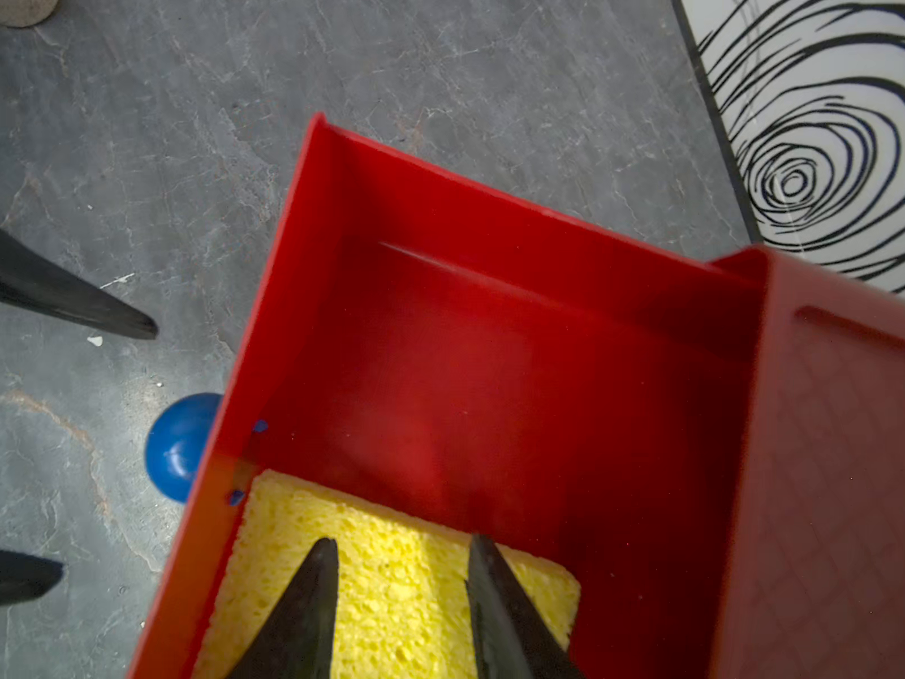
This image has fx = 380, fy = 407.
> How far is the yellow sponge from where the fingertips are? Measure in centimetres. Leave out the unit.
5.0
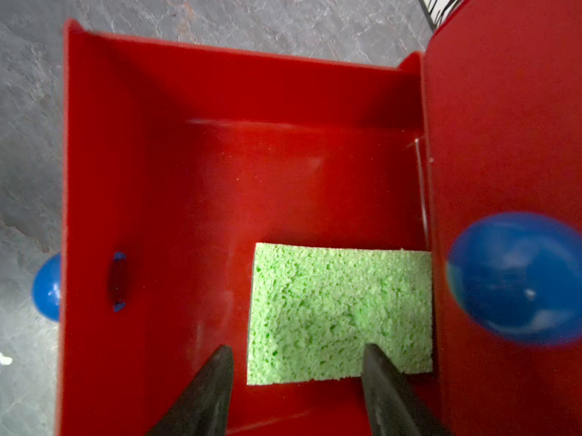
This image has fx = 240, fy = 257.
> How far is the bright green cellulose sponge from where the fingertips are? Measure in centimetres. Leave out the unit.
4.7
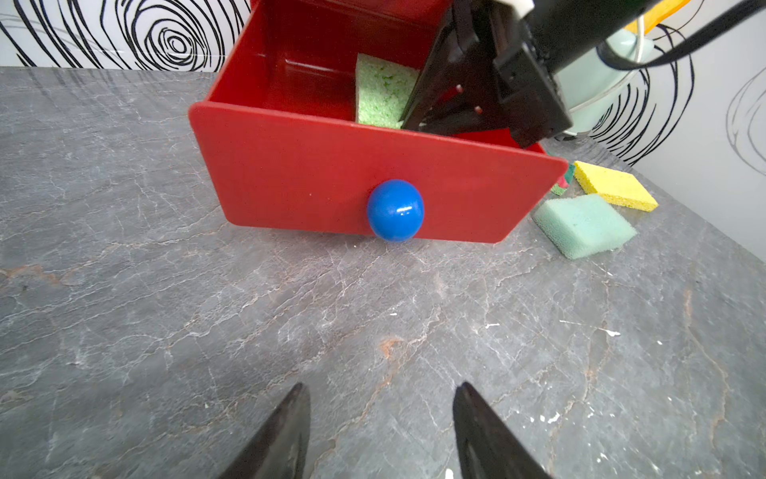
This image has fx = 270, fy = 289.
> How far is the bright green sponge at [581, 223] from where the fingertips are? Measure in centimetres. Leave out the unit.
34.2
